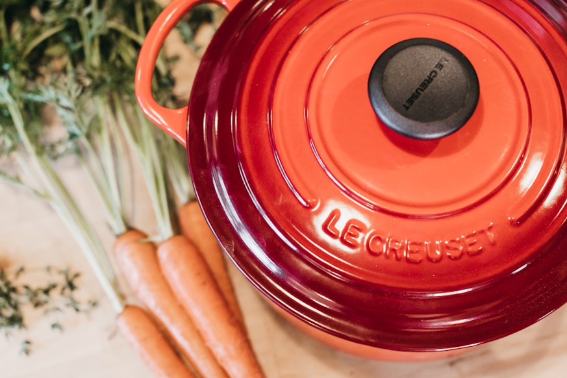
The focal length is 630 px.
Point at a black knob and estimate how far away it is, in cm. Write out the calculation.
Position in the image: (423, 88)
Opposite edges: (370, 78), (478, 99)
Size in pixels = sqrt((478 - 370)^2 + (99 - 78)^2) = 110 px
Physical size ≈ 5.1 cm
Depth = focal length * physical size / size in pixels = 630 * 5.1 / 110 = 29.2 cm
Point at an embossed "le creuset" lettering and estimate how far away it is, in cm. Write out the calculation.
Position in the image: (404, 245)
Opposite edges: (323, 231), (493, 245)
Size in pixels = sqrt((493 - 323)^2 + (245 - 231)^2) = 171 px
Physical size ≈ 8.5 cm
Depth = focal length * physical size / size in pixels = 630 * 8.5 / 171 = 31.3 cm
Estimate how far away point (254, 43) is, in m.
0.339
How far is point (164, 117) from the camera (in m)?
0.350
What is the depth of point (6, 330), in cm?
44.5
